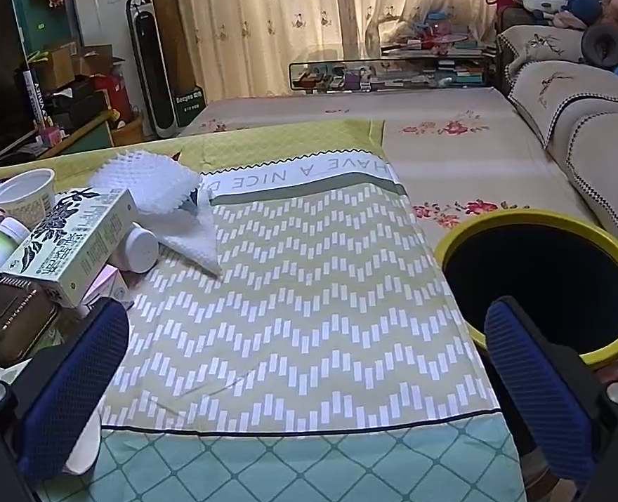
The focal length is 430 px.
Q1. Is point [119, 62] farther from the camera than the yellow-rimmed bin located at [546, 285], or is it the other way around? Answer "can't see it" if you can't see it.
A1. Point [119, 62].

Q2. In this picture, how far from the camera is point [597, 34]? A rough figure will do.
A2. 1.5 m.

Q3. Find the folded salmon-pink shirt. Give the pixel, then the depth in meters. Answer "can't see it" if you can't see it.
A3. can't see it

